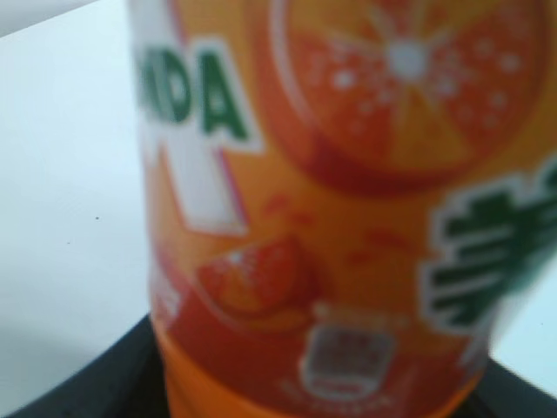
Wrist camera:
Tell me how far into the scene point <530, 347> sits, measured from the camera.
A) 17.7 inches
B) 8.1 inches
B) 8.1 inches

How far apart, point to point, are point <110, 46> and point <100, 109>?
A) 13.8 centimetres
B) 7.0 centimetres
A) 13.8 centimetres

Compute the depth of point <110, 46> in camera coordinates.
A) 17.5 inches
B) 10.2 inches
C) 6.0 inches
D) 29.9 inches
A) 17.5 inches

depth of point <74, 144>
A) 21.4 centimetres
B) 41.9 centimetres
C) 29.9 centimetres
C) 29.9 centimetres

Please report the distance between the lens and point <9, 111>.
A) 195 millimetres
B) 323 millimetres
B) 323 millimetres

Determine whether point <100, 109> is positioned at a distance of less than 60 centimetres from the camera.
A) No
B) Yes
B) Yes

